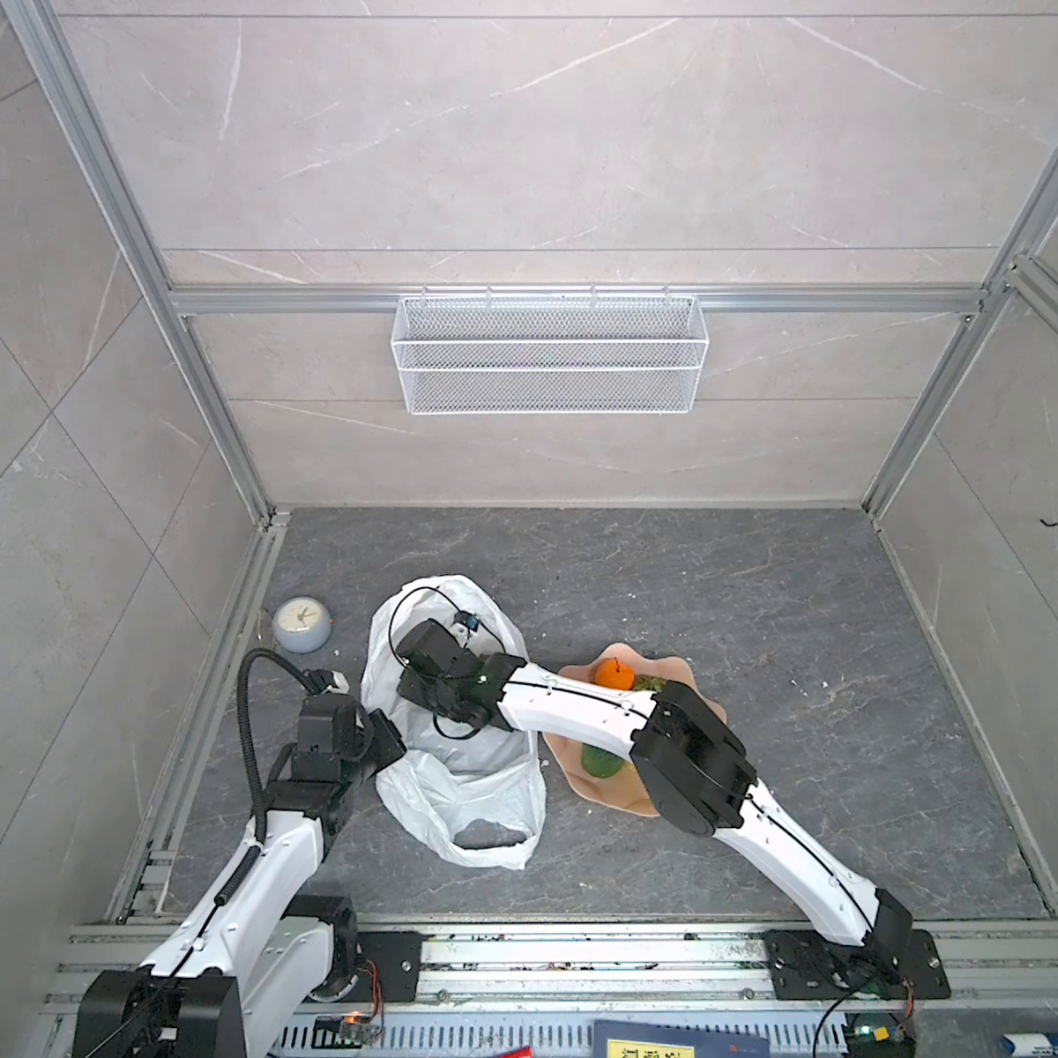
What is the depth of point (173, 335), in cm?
95.0
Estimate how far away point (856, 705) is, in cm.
97.0
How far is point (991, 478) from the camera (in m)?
0.983
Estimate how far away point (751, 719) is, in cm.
95.4
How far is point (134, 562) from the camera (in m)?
0.907
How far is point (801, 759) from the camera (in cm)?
91.8
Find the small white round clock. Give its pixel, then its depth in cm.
(301, 624), 100.9 cm
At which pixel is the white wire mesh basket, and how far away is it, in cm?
(634, 364), 95.1 cm
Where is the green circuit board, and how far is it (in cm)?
(868, 1034), 72.0 cm
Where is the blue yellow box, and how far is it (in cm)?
(610, 1039), 69.1 cm
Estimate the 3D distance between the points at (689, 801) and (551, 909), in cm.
32.1
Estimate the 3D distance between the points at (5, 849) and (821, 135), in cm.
123.3
